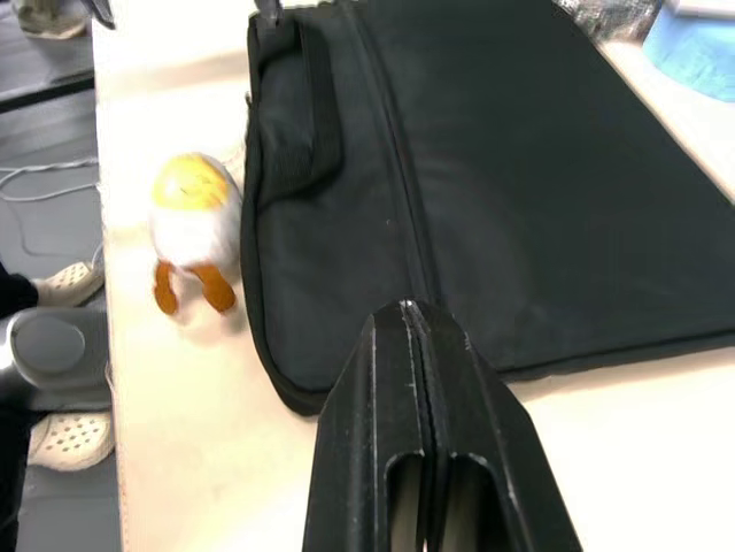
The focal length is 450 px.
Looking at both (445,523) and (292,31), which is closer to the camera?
(445,523)

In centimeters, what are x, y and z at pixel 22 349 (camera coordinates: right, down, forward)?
(-29.8, 6.5, 38.7)

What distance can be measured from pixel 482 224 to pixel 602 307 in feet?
0.229

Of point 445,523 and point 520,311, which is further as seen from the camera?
point 520,311

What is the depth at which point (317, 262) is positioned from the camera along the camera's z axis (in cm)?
22.9

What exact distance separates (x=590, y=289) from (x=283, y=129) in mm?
199

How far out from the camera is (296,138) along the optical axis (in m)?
0.276

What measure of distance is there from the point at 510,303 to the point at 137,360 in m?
0.188

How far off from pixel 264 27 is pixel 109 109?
14.1cm

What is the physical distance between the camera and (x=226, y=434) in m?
0.206

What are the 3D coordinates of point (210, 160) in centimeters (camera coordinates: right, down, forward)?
(-9.0, -6.6, 26.1)

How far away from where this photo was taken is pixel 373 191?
0.830 feet

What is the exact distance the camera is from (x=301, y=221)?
0.796ft

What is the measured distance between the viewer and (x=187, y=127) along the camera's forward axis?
1.126 feet

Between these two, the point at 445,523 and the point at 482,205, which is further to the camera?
the point at 482,205

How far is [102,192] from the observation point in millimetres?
300

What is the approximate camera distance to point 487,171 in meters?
0.259

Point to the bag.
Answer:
(518, 174)
